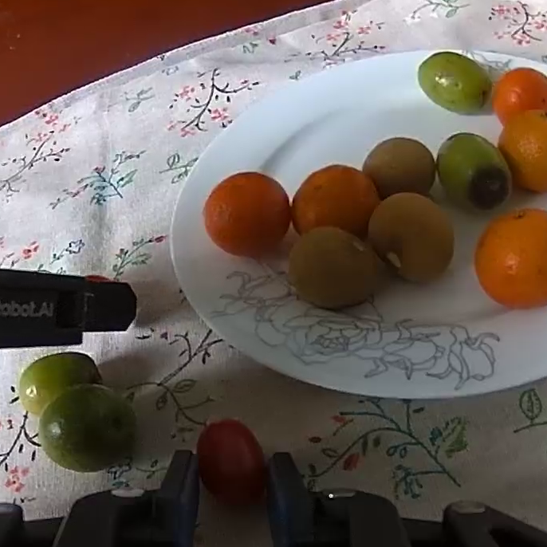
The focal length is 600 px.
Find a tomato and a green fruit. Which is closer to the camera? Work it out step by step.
Tomato: pixel (230, 454), depth ≈ 14.0 cm
Green fruit: pixel (88, 422), depth ≈ 18.4 cm
Compare the depths: 14.0 < 18.4
Answer: tomato
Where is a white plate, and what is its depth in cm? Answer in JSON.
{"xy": [438, 339], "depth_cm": 17.4}
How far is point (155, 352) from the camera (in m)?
0.225
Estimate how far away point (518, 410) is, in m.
0.161
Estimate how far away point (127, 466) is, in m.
0.194
